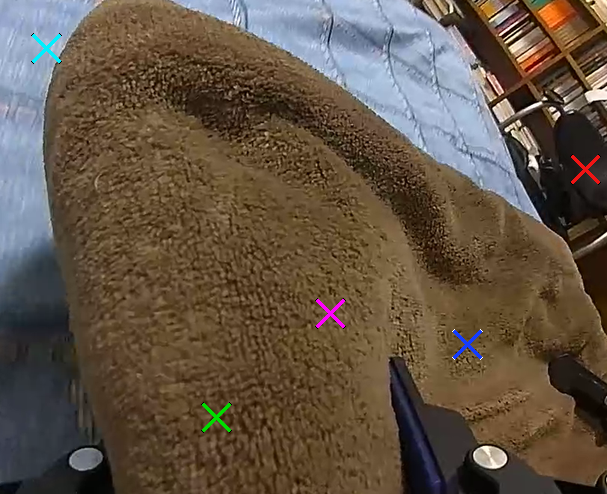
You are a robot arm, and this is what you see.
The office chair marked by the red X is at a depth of 1.588 m.
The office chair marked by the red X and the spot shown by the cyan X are 1.880 m apart.
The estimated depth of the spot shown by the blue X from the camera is 0.169 m.
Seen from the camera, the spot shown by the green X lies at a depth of 0.074 m.
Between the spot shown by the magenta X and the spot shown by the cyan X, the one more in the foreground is the spot shown by the magenta X.
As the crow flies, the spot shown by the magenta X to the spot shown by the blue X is 0.095 m.
